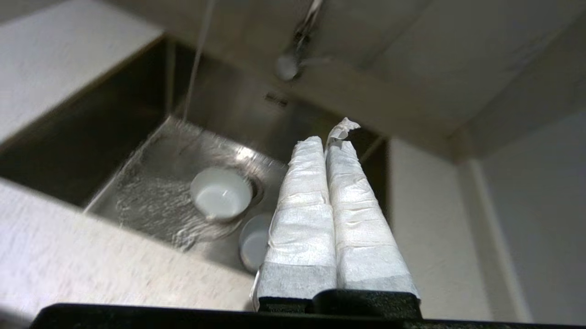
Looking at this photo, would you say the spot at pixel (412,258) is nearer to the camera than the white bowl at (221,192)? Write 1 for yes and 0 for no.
1
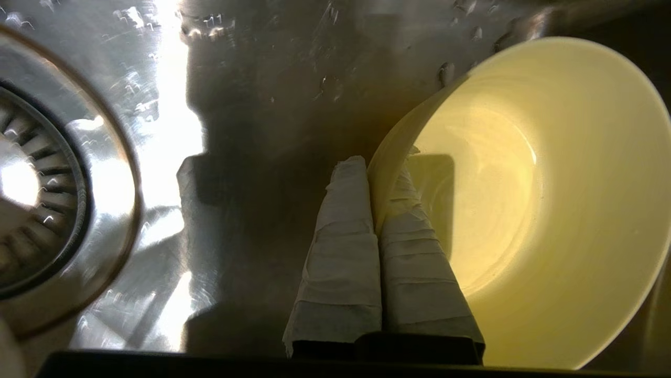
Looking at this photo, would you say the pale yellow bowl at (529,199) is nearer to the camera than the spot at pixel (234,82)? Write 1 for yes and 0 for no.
0
